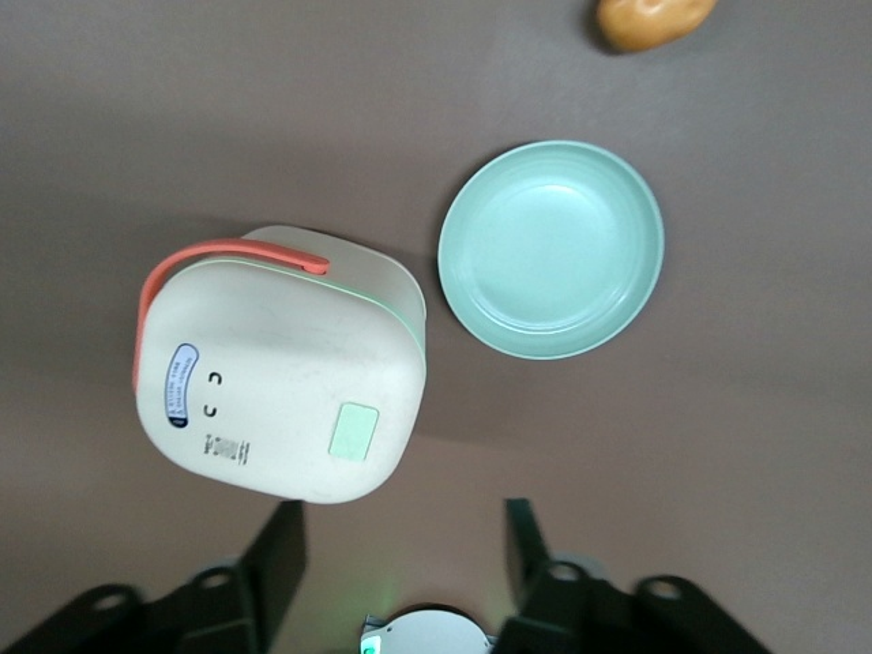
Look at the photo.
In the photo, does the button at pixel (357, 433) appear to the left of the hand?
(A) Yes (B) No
A
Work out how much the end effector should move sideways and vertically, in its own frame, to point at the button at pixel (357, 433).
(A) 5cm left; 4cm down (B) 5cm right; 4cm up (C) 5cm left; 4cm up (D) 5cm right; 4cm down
A
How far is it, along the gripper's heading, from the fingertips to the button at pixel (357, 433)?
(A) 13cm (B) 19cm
B
